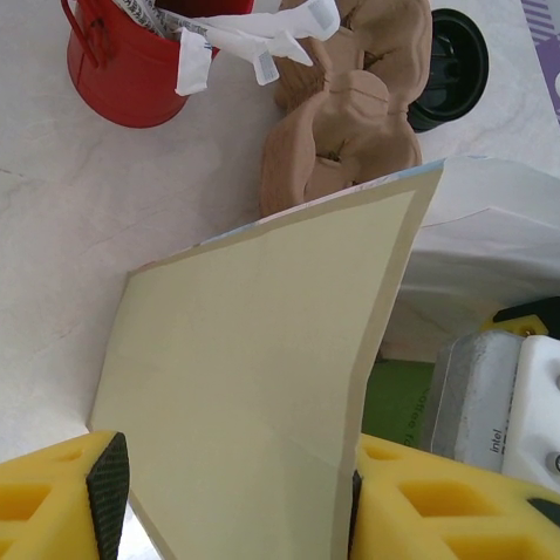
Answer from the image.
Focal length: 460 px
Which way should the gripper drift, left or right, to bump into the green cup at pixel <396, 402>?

right

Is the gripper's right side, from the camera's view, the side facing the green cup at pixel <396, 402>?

yes

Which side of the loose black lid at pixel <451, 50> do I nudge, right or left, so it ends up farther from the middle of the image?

left

